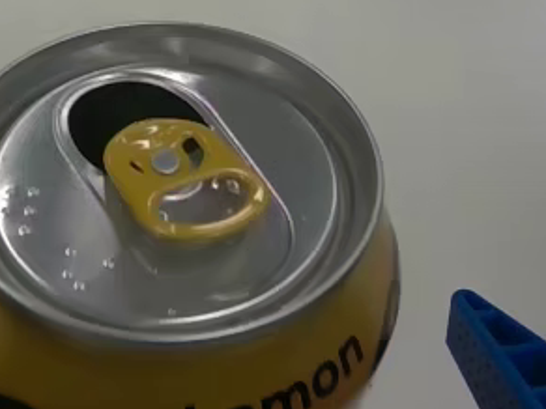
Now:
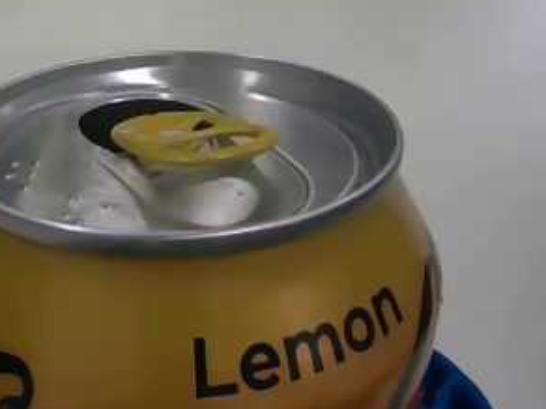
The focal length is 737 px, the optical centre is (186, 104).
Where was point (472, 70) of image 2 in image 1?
[474, 7]
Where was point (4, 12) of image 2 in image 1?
out of view
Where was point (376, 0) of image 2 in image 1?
out of view
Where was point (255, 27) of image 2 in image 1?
out of view
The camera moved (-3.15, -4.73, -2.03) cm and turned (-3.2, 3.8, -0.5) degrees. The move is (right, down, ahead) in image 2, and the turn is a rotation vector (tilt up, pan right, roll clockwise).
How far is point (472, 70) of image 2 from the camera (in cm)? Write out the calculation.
Match in image 1: (474, 7)
Lens distortion: small
Corrected for the turn = (474, 7) rotated by (3.2, -3.8, 0.5) degrees = (422, -30)
Shift in y = -30 − 70 = -100 px
Pixels from centre = -30 − 104 = -134 px
Depth = (focal length × move down − pixels from centre × move ahead) ÷ shift = (737 × (-4.73) − (-134) × (-2.03)) ÷ (-100) = (-3486.01 − 272.02) ÷ (-100) = -3758.03 ÷ (-100) = 37.6 cm
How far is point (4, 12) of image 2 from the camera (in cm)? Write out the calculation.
Match in image 1: out of view, so can't triangulate
Estimated depth ≈ 37.4 cm
